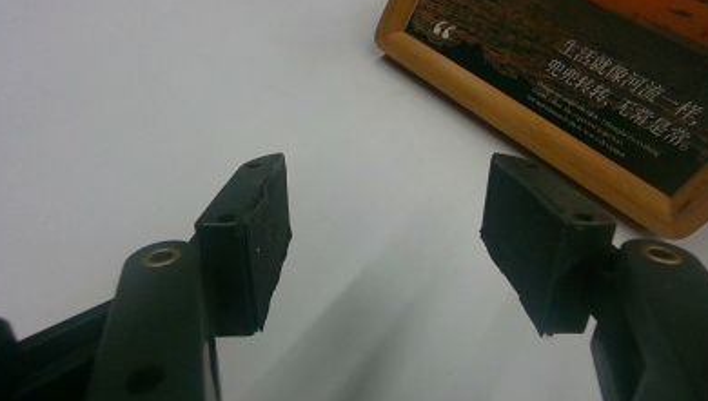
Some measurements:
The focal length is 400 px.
### Checking: how far is pixel (578, 107) from pixel (78, 19), in cm? Roughly is fine.
26 centimeters.

### depth of pixel (578, 107)
In cm, please. Roughly is fine.
17 centimeters.

### Along the optical axis, what's the offset from pixel (462, 187) to pixel (78, 19), in cm? Roughly is fine.
5 centimeters.

### Is pixel (55, 133) less than 9 centimeters out from the lens? Yes or no?
No.

### So how far away from us is pixel (665, 151) in this picture, in cm? Roughly is fine.
15 centimeters.

### At what distance from the camera does pixel (307, 95) appear, in cm? Roughly is fine.
20 centimeters.

### How far back from the lens is pixel (592, 140), in cm? Roughly is fine.
17 centimeters.

